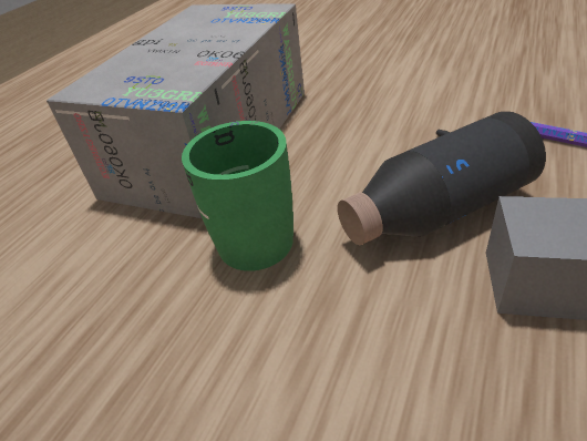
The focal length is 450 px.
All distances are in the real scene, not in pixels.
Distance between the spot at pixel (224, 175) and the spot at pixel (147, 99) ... 10 cm
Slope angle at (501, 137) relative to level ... 23°
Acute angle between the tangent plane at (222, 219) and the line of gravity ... 2°
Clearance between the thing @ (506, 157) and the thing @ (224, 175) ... 3 cm
